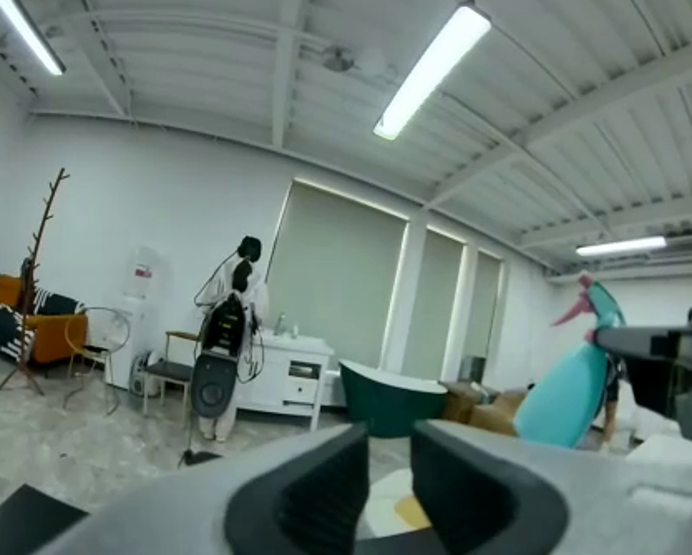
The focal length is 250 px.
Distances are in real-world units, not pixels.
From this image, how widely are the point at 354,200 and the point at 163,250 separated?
2.212 meters

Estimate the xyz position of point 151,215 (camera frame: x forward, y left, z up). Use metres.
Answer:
(2.371, 2.069, 0.683)

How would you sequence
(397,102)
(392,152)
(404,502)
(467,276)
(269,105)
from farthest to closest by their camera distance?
(467,276) → (392,152) → (269,105) → (397,102) → (404,502)

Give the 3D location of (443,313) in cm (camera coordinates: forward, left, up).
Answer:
(325.2, -134.4, -48.5)

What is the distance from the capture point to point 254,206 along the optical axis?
271.0 cm

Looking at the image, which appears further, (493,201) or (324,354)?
(493,201)

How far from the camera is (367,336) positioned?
2.972m

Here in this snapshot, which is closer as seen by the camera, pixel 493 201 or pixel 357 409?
pixel 357 409

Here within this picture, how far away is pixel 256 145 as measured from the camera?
108.47 inches

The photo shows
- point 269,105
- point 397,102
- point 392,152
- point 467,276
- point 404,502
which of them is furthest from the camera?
point 467,276

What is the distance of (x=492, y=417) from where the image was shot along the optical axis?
6.229 ft

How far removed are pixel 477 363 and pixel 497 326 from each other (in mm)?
667

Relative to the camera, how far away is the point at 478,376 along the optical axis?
342.7 centimetres

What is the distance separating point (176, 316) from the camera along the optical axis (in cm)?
234.0

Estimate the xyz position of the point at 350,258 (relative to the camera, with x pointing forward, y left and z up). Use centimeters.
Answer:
(300.4, -5.8, 23.0)

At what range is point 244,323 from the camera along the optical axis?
166.5 cm

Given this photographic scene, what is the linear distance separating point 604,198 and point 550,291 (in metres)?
2.439

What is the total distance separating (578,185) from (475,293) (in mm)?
2020

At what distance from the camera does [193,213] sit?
2.511 meters

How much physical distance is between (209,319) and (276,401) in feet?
3.120

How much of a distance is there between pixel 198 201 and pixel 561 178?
3.822 meters

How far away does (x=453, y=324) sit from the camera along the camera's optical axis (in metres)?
3.215

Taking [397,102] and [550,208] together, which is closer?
[397,102]
